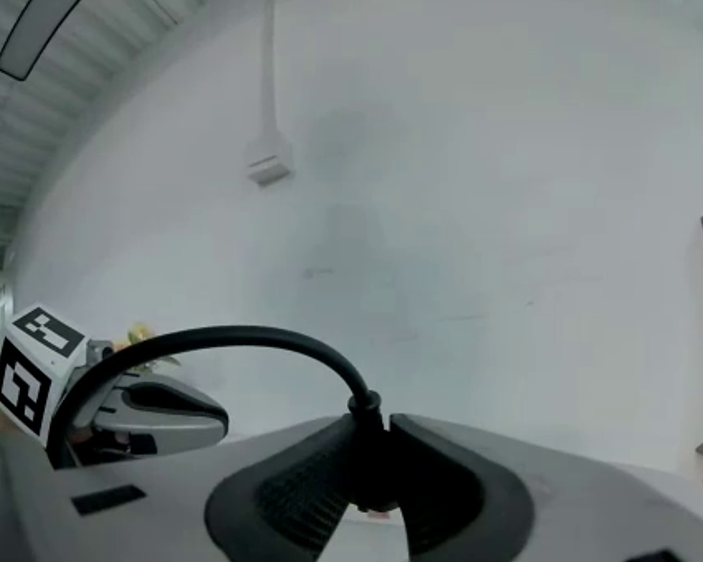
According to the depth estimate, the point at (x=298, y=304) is 50.0 cm from the camera.
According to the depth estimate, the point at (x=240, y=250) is 54.7 cm from the camera.
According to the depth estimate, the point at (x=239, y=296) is 53.8 cm from the camera.
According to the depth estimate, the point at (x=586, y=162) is 37.5 cm from the camera.
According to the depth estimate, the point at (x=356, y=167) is 49.6 cm from the camera.
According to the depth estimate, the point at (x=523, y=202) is 40.8 cm from the camera.
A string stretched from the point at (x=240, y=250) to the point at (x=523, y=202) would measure 60.5 cm.
